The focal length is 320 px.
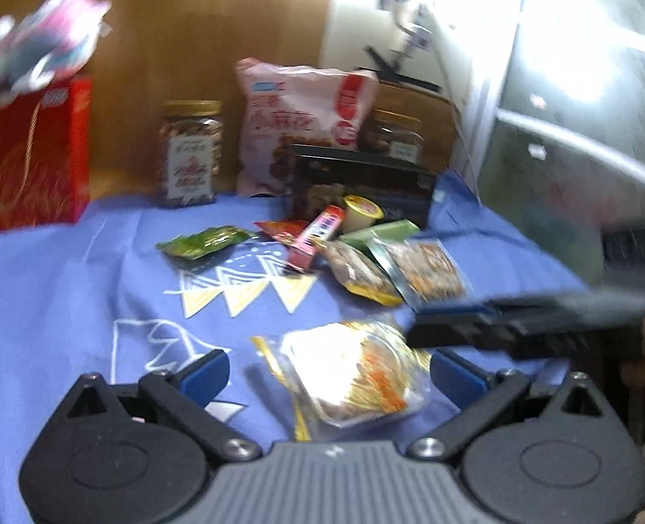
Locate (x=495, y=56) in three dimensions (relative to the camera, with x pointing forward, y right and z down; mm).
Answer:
(584, 415, -512)

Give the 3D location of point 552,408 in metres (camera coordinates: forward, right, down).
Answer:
(0.058, 0.057, 0.036)

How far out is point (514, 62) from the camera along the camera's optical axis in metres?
0.550

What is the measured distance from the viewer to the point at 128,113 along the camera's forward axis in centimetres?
40.7

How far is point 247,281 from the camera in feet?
0.983

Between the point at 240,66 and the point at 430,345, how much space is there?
505 mm

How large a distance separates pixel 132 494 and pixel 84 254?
0.355 meters

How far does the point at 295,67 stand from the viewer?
479mm

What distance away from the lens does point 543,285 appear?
376 mm

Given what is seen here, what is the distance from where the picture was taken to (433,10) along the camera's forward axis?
538 mm

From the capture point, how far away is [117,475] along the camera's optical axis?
41 mm

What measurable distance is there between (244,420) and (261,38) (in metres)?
0.549

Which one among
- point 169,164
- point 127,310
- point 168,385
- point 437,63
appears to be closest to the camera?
point 168,385

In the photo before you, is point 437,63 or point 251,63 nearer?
point 251,63

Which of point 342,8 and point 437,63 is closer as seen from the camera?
point 342,8

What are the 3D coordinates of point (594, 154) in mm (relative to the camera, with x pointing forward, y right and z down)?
(441, 537, -224)

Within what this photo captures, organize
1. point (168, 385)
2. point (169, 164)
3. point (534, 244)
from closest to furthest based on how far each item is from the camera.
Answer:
1. point (168, 385)
2. point (169, 164)
3. point (534, 244)

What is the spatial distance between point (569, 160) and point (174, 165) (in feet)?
2.383

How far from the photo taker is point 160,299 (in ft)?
0.825

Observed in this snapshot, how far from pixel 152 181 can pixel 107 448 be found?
1.692ft

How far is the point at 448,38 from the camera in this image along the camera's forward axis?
58.8 centimetres

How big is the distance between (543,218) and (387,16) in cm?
54.4

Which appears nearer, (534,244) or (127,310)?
(127,310)
